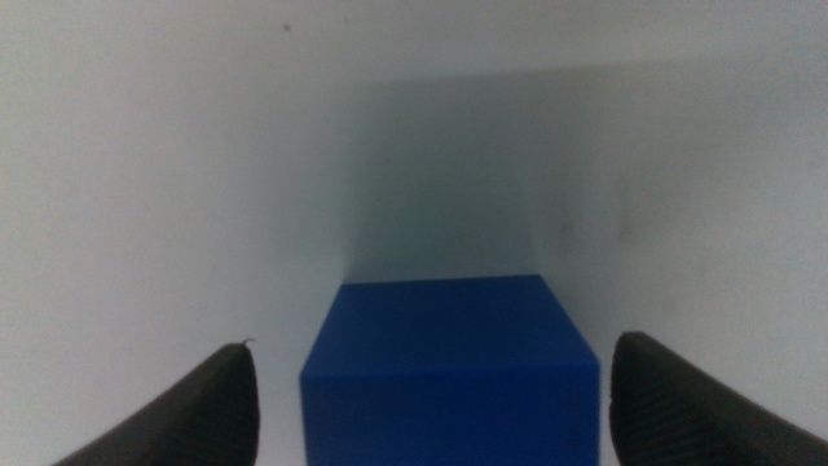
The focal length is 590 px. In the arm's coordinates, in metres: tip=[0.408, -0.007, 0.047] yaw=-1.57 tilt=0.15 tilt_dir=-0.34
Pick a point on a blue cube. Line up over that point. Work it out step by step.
Blue cube: at (449, 373)
Going straight down, the gripper lands at: (433, 385)
Offset right in the image ≈ 0.003 m
Offset up in the image ≈ 0.009 m
Image right, in the arm's axes = (cos(yaw), sin(yaw)) = (cos(-1.57), sin(-1.57)) = (0.001, -1.000)
Image up, in the arm's axes = (-sin(yaw), cos(yaw)) = (1.000, 0.001)
Move = offset right * image right + offset up * image up = 0.003 * (0.001, -1.000) + 0.009 * (1.000, 0.001) = (0.009, -0.003) m
New position = tip + move = (0.408, -0.007) + (0.009, -0.003) = (0.417, -0.010) m
Length of the move = sqrt(0.009^2 + (-0.003)^2) = 0.009 m
Lined up to begin with (within 0.02 m)? 0.009 < 0.02, so yes
